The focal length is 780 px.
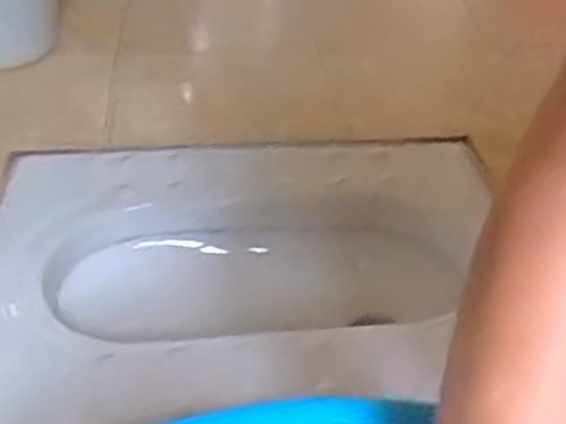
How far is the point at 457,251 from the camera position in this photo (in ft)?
2.897

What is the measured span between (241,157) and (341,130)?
61.7 cm

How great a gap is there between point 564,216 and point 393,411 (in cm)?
15.9

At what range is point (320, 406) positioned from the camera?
1.339 feet

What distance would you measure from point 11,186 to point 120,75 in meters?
0.368

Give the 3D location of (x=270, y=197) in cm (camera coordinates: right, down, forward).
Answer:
(-1.4, -1.7, 91.2)

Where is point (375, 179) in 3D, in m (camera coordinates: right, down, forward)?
(0.111, -0.039, 0.921)

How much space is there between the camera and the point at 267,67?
131.2 centimetres

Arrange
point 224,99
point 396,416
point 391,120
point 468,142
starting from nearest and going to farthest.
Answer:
1. point 396,416
2. point 468,142
3. point 224,99
4. point 391,120

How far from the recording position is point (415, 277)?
0.888 m

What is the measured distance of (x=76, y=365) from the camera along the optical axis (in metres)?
0.672

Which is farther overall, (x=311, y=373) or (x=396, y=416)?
(x=311, y=373)

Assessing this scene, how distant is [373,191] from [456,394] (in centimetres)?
61.6

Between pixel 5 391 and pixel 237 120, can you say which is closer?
pixel 5 391

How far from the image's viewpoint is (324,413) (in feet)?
1.335

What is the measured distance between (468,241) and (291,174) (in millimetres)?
220

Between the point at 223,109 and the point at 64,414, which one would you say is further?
the point at 223,109

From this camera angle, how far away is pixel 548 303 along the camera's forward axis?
297 millimetres

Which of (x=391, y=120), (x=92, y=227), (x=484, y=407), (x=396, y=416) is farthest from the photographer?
(x=391, y=120)

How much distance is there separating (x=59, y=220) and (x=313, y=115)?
2.252 ft

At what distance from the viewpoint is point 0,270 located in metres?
0.791

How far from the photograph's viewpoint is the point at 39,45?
1408mm

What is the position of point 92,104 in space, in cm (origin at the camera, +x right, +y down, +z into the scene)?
(-27.8, -15.8, 115.9)
